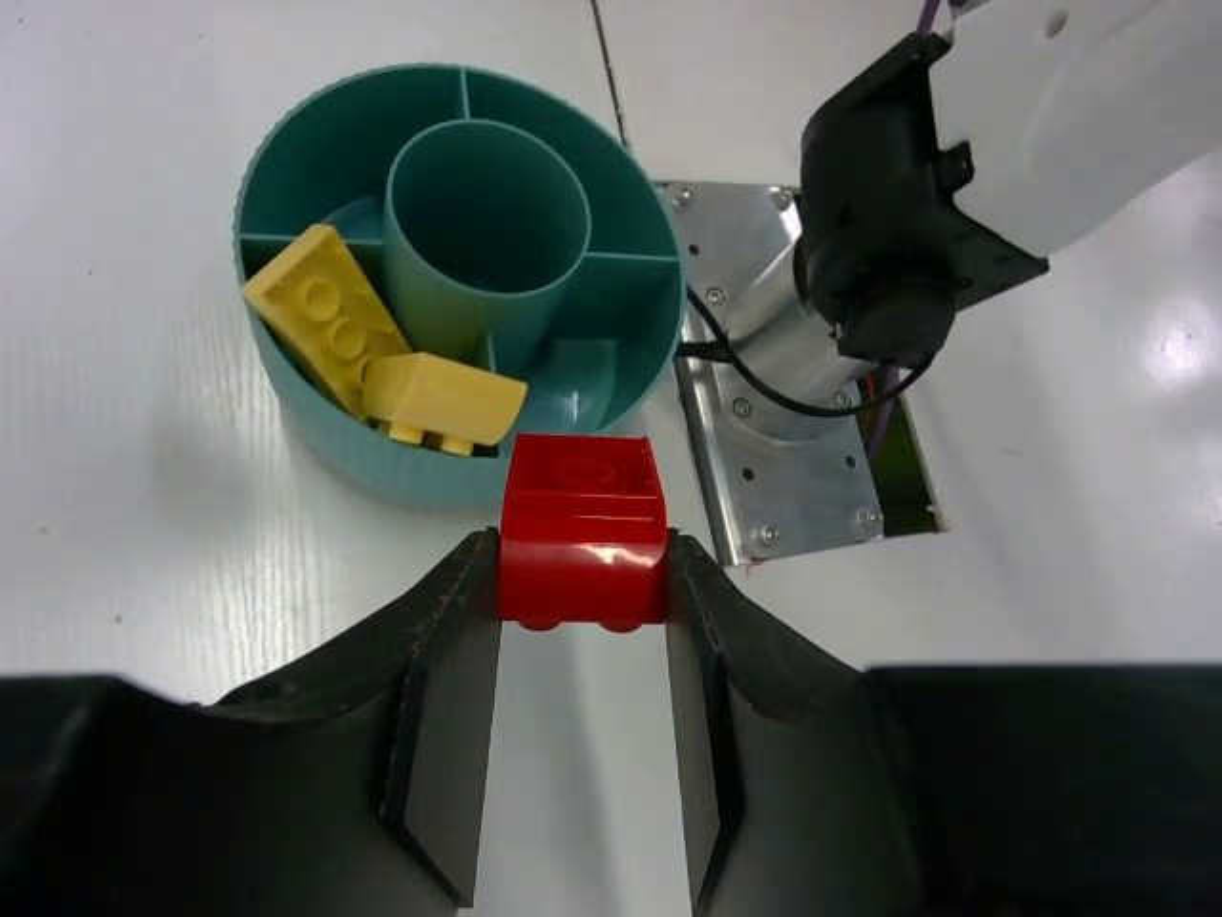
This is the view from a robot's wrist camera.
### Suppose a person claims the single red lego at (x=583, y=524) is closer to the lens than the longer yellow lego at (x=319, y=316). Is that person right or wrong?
Right.

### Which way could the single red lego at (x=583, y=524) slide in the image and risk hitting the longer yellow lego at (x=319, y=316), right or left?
Left.

